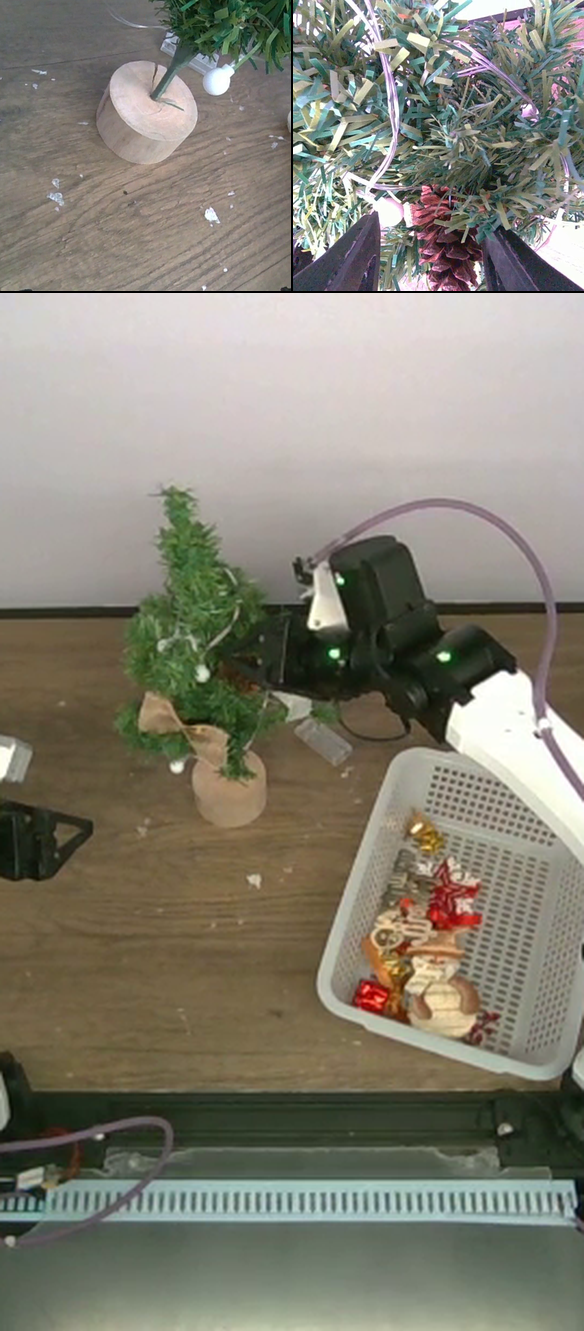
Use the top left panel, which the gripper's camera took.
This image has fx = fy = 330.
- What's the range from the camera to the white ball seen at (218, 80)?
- approx. 18.3 cm
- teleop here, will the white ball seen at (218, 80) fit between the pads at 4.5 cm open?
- yep
